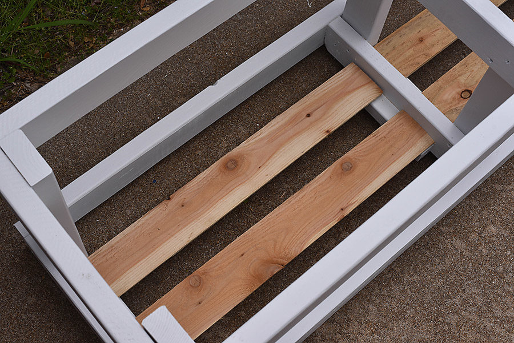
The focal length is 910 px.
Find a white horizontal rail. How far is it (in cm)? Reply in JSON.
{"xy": [391, 83], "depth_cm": 172.5}
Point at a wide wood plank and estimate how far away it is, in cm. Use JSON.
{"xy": [311, 211], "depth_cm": 165.1}
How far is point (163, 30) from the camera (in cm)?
141.0
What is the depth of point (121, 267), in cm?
161.1
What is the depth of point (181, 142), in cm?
176.4
